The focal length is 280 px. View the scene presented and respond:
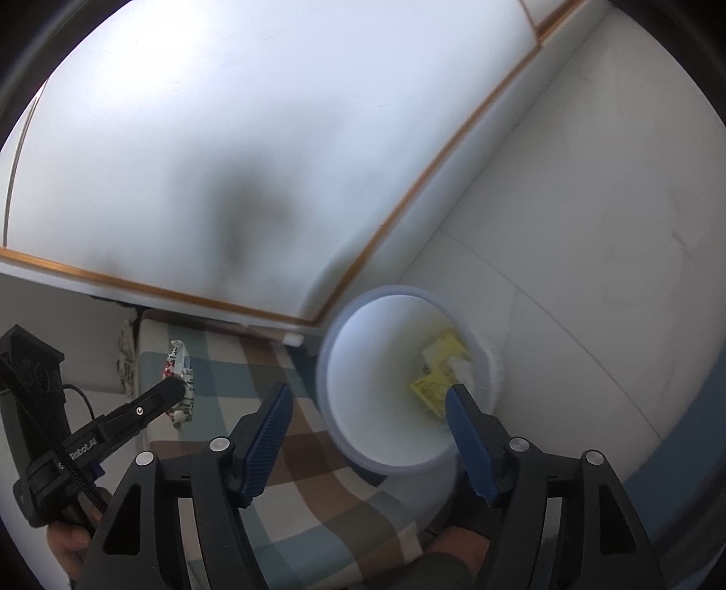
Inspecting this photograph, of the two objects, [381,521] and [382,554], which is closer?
[382,554]

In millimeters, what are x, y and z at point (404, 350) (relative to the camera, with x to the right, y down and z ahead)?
(55, 56, 438)

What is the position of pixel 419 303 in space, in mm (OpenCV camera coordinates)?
(58, -13, 327)

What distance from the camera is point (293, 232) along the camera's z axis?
0.362m

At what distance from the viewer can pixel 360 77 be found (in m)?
0.248

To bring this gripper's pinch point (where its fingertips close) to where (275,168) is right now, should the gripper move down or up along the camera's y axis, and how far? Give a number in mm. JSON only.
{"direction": "up", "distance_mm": 210}

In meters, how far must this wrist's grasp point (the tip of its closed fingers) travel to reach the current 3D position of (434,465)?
0.154

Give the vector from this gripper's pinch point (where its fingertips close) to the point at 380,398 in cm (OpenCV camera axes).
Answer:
(1.4, 8.6, 27.1)

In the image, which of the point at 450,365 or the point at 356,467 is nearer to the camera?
the point at 356,467

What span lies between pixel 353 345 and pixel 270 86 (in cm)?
32.7

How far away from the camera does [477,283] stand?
464 millimetres

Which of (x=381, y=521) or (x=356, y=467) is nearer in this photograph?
(x=381, y=521)

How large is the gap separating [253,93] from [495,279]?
1.465 ft

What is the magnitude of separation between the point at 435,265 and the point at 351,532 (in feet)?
1.510

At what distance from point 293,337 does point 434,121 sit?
0.416 metres

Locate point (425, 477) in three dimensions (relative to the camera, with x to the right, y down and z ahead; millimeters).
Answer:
(81, 237, 354)

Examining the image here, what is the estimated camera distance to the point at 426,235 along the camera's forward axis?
1.701 feet

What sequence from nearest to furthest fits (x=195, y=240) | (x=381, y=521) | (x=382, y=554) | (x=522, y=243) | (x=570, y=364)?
1. (x=382, y=554)
2. (x=381, y=521)
3. (x=195, y=240)
4. (x=570, y=364)
5. (x=522, y=243)

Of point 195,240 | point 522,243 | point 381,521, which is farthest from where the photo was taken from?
point 522,243

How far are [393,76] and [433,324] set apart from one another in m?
0.366

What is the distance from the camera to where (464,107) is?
0.347m

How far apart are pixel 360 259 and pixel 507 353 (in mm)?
290

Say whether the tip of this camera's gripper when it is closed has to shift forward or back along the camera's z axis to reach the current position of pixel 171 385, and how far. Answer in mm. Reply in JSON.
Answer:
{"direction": "forward", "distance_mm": 22}

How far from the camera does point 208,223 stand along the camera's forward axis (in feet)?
0.925

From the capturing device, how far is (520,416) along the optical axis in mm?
378

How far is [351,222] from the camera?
408mm

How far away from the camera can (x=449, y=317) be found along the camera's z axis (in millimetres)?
250
